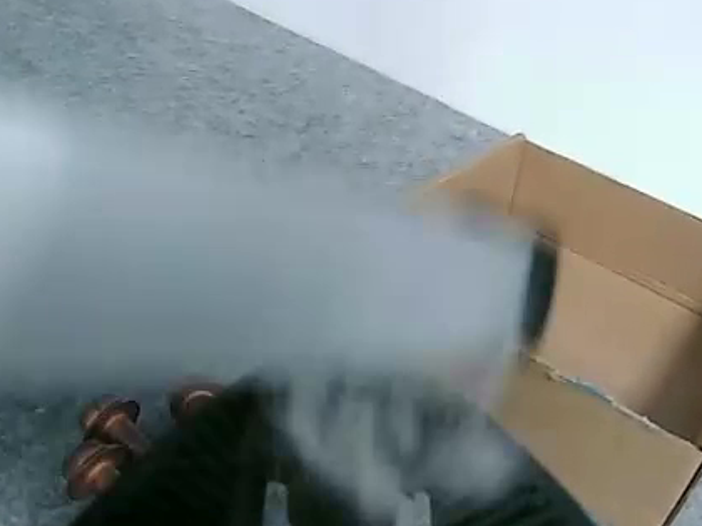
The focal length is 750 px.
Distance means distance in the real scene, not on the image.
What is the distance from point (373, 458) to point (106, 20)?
1.773 ft

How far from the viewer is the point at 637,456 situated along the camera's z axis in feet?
0.787

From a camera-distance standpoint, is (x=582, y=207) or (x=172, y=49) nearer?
(x=582, y=207)

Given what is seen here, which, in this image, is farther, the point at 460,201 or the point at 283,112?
the point at 283,112

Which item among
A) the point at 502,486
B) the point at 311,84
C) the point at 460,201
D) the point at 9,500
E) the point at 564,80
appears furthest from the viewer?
the point at 311,84

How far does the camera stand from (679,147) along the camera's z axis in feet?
1.458

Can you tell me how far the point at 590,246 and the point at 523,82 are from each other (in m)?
0.155

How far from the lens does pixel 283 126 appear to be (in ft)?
1.550

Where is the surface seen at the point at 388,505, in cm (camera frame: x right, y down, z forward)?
(0.6, 3.6, 11.3)

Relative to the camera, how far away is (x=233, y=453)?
0.102 metres

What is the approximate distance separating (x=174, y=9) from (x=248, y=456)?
57.7 cm

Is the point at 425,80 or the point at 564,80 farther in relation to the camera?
the point at 425,80

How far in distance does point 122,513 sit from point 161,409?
18.9 centimetres

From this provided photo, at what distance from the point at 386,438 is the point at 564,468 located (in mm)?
175

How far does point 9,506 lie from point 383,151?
29.8 cm

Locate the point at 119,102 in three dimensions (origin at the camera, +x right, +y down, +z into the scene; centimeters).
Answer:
(-14.0, -9.7, 46.2)

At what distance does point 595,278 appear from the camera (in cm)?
38.0

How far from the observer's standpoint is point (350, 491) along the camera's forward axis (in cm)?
11.1

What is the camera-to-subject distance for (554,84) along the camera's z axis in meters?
0.482

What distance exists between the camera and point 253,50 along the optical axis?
22.34 inches

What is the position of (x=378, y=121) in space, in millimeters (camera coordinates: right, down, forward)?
(18, -95, 498)

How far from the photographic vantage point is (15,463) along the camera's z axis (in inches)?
9.71

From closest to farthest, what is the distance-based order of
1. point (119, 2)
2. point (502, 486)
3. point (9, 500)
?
point (502, 486), point (9, 500), point (119, 2)
